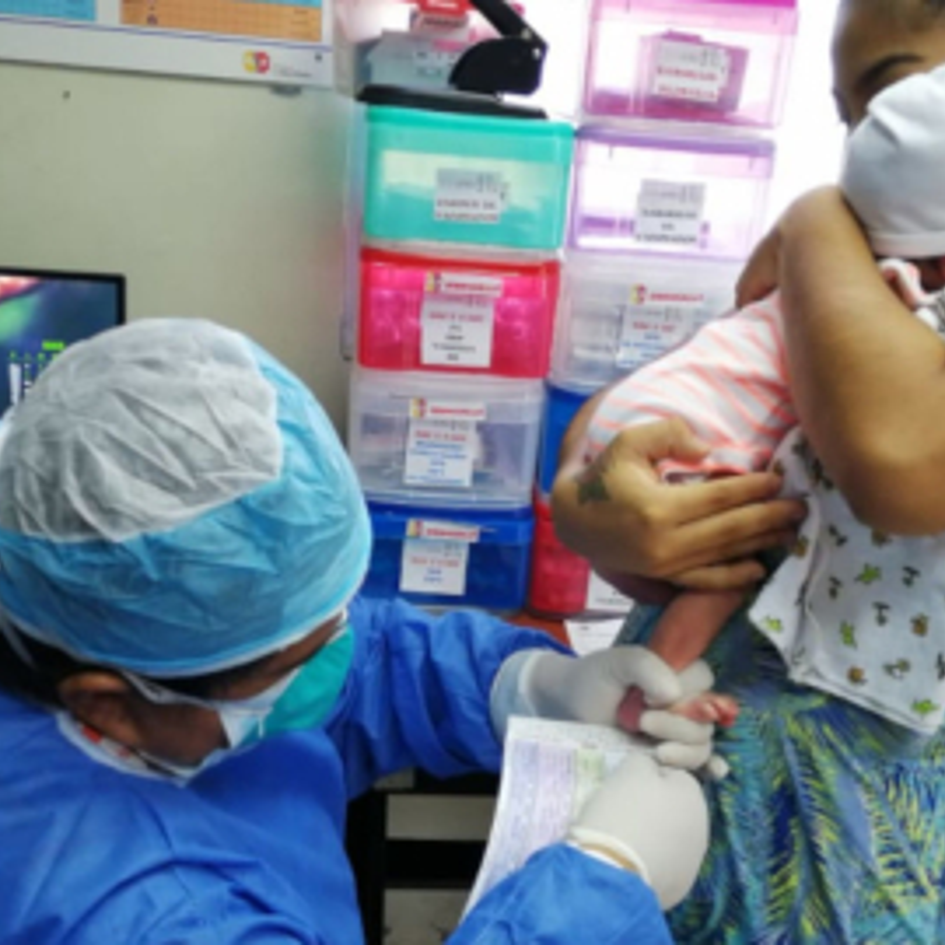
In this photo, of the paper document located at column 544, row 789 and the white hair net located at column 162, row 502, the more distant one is the paper document.
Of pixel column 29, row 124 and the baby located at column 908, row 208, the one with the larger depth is pixel column 29, row 124.
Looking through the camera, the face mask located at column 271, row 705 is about 869 millimeters away.
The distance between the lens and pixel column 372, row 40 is 1529 millimeters.
